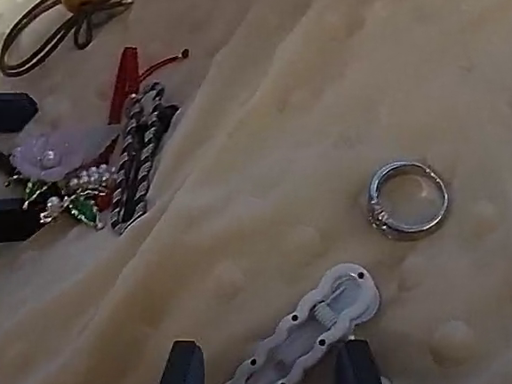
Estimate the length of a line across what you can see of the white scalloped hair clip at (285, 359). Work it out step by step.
Actual size ≈ 1.3 cm
Endpoints: (264, 338), (303, 377)
Size in the image = √((303 - 264)² + (377 - 338)²) = 55 px
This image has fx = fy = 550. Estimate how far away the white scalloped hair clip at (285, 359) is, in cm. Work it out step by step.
Distance from the camera = focal length × actual size / size in the image = 550 × 1.3 / 55 = 13.0 cm
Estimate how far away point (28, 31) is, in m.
0.244
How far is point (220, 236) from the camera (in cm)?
14.8
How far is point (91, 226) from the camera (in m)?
0.168
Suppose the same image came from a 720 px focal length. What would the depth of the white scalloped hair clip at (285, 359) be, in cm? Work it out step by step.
Distance from the camera = focal length × actual size / size in the image = 720 × 1.3 / 55 = 17.0 cm
